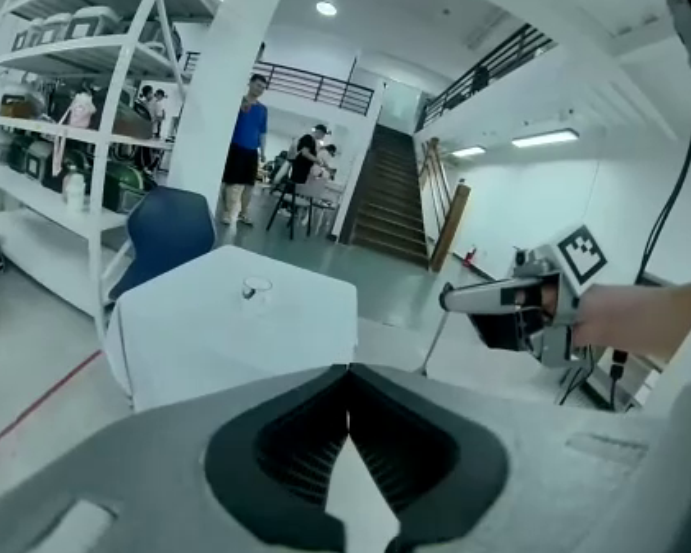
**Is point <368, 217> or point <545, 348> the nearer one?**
point <545, 348>

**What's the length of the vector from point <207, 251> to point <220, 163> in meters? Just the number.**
0.58

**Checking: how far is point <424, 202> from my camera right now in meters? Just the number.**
4.17

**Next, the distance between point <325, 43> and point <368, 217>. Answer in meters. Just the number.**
5.08

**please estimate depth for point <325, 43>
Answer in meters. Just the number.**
4.65

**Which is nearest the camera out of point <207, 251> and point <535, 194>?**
point <207, 251>

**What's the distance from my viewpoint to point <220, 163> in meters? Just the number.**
1.35

